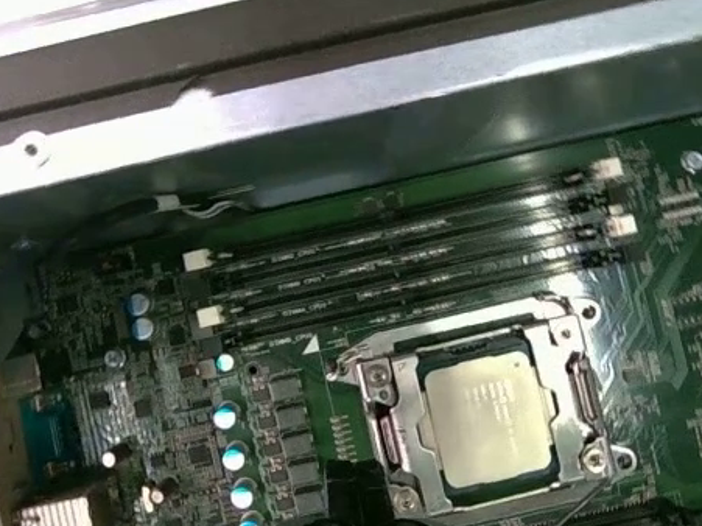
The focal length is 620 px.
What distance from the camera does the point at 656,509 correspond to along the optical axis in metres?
0.229

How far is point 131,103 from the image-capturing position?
0.267 feet

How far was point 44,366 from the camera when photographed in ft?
0.727

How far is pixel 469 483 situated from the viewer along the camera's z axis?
0.223 meters

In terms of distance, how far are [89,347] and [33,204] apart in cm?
9.1

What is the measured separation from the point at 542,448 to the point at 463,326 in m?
0.051

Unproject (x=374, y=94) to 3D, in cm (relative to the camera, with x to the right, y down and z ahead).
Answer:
(0.3, -2.3, 8.3)

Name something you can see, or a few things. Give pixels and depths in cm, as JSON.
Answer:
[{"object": "cpu cover", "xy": [385, 413], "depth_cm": 22.5}]

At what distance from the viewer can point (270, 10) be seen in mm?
81

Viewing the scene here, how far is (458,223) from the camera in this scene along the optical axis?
0.231m

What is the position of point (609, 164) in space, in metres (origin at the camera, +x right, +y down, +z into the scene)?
(0.090, -0.035, 0.218)

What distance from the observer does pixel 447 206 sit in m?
0.231

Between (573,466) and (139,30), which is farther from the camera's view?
(573,466)

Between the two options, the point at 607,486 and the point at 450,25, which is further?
the point at 607,486

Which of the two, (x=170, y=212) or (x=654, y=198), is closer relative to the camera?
(x=170, y=212)

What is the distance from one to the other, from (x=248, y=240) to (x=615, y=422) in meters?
0.152

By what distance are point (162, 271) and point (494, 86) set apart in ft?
0.560

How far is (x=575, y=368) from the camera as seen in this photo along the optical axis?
227mm
